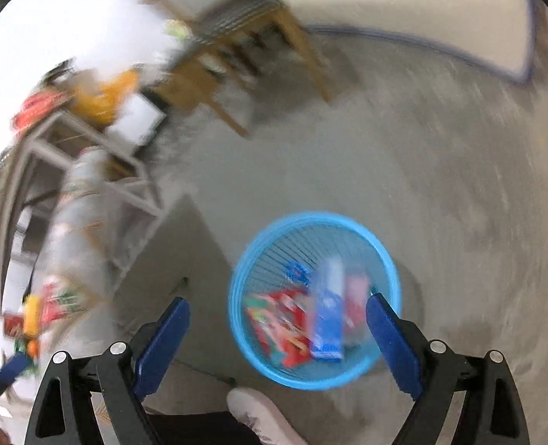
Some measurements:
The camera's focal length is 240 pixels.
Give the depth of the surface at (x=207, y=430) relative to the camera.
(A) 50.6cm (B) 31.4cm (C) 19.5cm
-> (B) 31.4cm
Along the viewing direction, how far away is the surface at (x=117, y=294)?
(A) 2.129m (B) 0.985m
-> (B) 0.985m
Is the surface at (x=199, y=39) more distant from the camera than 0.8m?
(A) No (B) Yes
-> (A) No
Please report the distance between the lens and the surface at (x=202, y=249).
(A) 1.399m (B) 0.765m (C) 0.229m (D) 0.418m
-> (B) 0.765m
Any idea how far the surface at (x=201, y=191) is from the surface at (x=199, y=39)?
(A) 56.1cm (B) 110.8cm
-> (A) 56.1cm
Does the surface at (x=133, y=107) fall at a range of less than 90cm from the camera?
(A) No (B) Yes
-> (A) No
